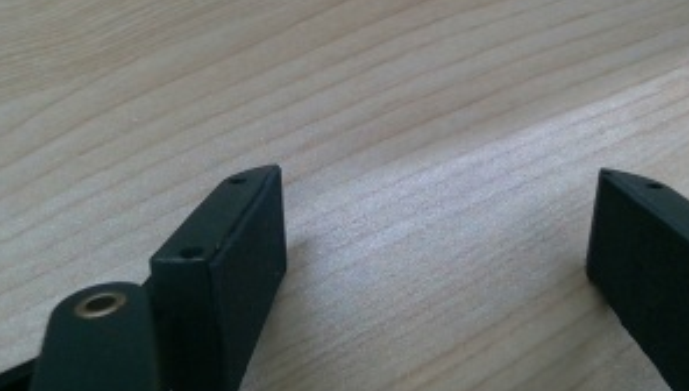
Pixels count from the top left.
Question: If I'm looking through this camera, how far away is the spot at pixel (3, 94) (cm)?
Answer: It's 13.5 centimetres away.

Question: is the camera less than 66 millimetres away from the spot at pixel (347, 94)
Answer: No

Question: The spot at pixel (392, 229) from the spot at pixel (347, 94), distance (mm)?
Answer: They're about 39 millimetres apart.

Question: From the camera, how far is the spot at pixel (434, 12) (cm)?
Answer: Looks like 14.0 centimetres.

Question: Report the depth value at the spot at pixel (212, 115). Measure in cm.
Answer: 12.8 centimetres from the camera.

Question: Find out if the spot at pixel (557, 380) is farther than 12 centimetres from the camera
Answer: No

